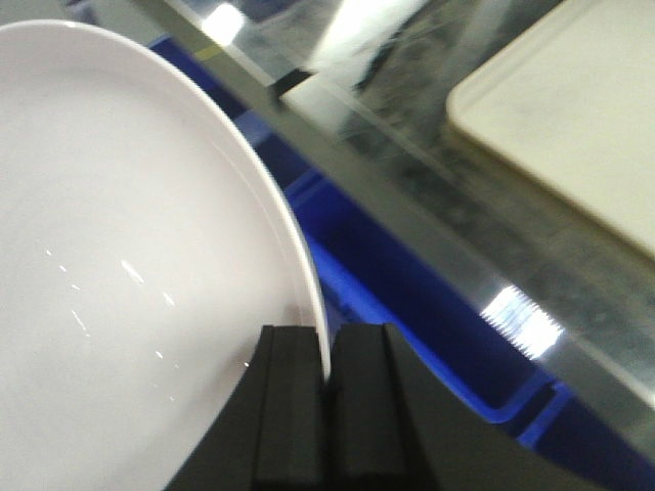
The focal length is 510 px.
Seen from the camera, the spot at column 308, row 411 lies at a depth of 0.085 m.
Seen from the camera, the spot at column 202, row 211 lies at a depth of 0.151 m.
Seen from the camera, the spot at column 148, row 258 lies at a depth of 0.161 m.
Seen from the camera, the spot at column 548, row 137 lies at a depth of 0.406 m.
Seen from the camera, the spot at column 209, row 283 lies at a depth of 0.154 m.
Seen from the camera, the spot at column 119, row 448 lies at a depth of 0.163 m.
